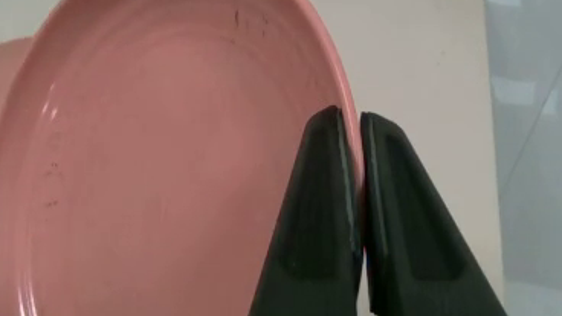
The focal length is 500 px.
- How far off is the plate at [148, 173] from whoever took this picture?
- Approx. 17.3 cm.
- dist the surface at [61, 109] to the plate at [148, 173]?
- Approx. 4.7 cm.
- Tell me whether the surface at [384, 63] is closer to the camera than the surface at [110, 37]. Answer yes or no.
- No.
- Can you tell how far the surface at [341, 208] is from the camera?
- Approx. 9.2 cm.
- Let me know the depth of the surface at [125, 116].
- Approx. 17.9 cm.
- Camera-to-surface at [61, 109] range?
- Approx. 19.0 cm.
